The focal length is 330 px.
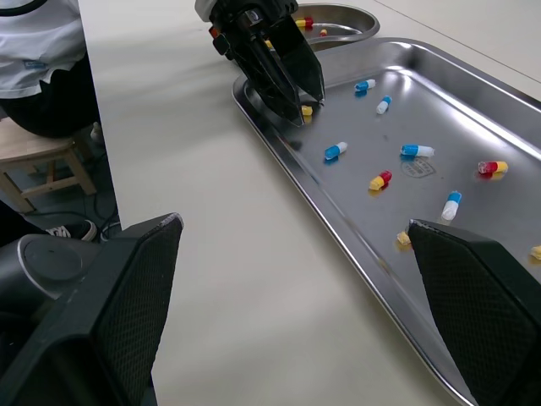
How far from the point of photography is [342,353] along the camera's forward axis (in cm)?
15.8

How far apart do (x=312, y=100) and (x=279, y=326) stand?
209 mm

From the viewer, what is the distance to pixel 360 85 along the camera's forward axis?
30.5 centimetres

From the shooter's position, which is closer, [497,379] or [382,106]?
[497,379]

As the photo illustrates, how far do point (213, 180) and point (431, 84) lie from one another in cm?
23.0

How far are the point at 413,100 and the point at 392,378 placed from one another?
0.242 m

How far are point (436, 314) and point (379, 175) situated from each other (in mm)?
153

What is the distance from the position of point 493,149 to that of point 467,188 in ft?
0.177

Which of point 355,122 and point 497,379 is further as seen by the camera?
point 355,122

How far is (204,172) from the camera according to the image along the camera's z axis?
0.803 ft

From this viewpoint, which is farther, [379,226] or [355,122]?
[355,122]

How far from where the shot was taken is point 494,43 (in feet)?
1.225

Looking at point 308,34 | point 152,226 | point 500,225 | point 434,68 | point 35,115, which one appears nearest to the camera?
point 152,226

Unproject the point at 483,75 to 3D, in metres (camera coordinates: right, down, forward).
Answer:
(0.180, -0.110, 0.276)

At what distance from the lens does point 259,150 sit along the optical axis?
0.258 m

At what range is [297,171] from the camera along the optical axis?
0.676 ft

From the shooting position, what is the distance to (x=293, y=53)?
276mm

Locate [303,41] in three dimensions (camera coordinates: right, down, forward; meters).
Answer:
(0.028, -0.135, 0.271)

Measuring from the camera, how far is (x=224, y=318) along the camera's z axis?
0.171m

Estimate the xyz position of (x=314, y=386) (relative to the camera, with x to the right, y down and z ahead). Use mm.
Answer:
(20, 82, 148)

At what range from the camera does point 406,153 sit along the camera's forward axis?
0.246 m

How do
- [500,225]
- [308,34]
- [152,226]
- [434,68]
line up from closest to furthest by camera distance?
[152,226] → [500,225] → [434,68] → [308,34]

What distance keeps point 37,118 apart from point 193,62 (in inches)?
32.25
